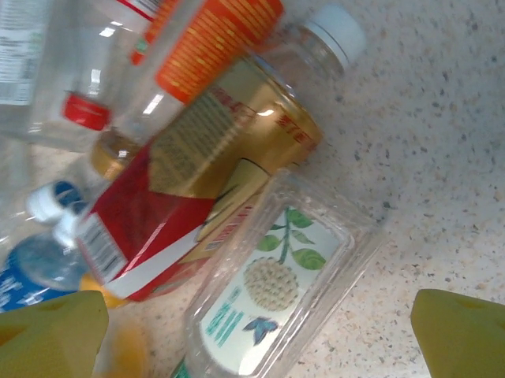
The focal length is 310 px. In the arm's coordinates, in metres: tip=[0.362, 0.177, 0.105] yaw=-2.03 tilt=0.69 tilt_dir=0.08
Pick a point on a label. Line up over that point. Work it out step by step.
Label: pixel (242, 324)
Going straight down, the gripper lands at: (292, 285)
Offset right in the image ≈ -0.022 m
Offset up in the image ≈ -0.018 m
Image right, in the arm's axes = (cos(yaw), sin(yaw)) = (cos(-2.03), sin(-2.03)) = (-0.443, -0.896)
Image up, in the arm's axes = (-sin(yaw), cos(yaw)) = (0.896, -0.443)
Move = offset right · image right + offset up · image up = -0.022 · (-0.443, -0.896) + (-0.018) · (0.896, -0.443) = (-0.006, 0.028) m
Target = tip + move = (0.362, 0.177) + (-0.006, 0.028) = (0.356, 0.205) m
Length of the move = √((-0.006)² + 0.028²) = 0.029 m
Lined up before moving (within 0.02 m)? 0.029 ≥ 0.02, so no
